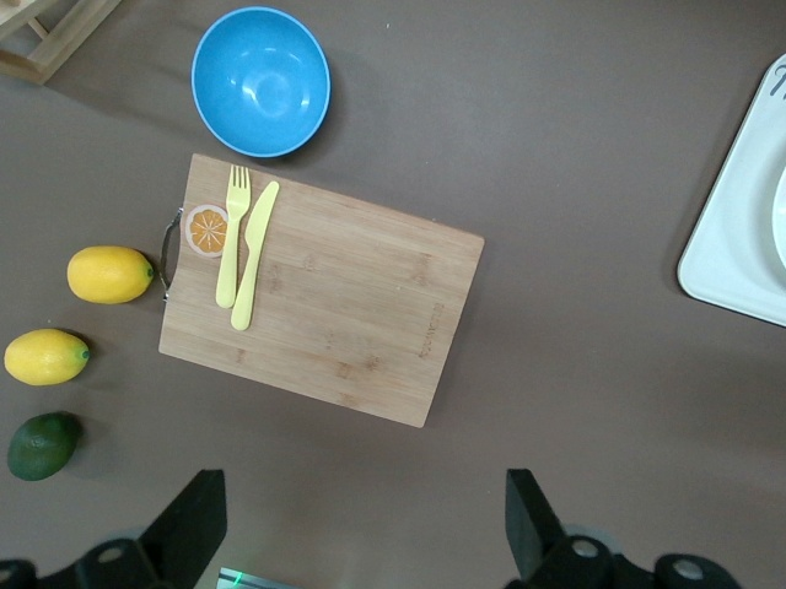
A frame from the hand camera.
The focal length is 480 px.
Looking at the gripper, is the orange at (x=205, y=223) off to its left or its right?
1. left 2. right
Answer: 1. left
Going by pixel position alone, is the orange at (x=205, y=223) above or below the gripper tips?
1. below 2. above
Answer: 2. above
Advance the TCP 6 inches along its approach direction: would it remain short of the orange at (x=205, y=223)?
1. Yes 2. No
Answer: 1. Yes
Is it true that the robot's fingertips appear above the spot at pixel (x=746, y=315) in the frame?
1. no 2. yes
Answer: 1. no
